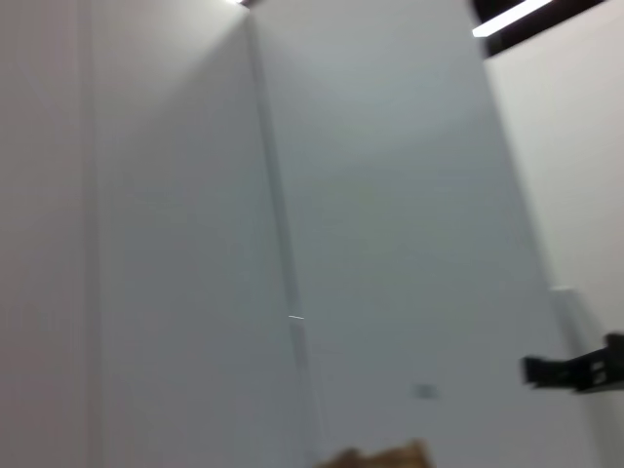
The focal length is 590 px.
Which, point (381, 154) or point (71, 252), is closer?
point (71, 252)

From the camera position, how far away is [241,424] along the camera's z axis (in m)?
0.831

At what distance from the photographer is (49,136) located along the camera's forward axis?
72.2cm

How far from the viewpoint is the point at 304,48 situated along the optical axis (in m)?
1.186

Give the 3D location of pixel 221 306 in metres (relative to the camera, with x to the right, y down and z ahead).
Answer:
(-0.125, 0.104, 0.882)

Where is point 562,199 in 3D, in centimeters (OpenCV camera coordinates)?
(95.3, -13.9, 222.9)

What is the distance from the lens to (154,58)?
0.931 meters

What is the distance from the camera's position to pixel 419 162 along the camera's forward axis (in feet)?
3.303

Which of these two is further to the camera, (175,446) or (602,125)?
(602,125)

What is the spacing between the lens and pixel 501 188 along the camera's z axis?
921 mm

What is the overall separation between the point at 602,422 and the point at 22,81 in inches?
33.64

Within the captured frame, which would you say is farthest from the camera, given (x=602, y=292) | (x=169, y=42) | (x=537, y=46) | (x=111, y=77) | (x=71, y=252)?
(x=537, y=46)

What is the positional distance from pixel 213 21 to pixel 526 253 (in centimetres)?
68.5

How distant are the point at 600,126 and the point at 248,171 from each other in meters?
1.735

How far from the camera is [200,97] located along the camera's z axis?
3.269ft

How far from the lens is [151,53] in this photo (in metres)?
0.928

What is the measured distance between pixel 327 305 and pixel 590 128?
1.674 meters
